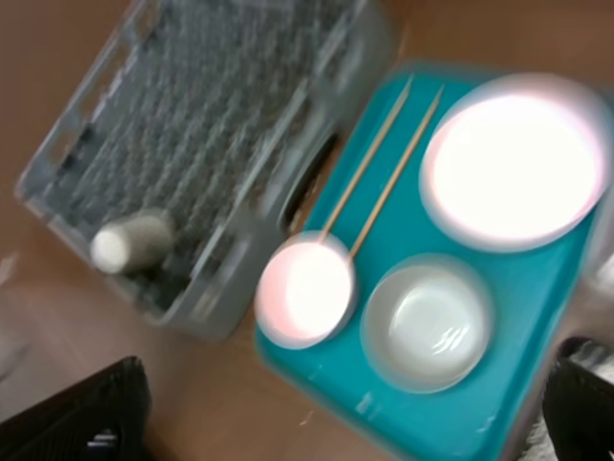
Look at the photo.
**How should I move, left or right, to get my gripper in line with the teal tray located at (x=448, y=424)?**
Right

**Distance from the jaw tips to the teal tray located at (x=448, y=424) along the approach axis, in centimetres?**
21.6 centimetres

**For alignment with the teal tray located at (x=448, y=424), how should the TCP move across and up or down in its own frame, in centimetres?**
Right: 10.0 centimetres, then down: 26.9 centimetres

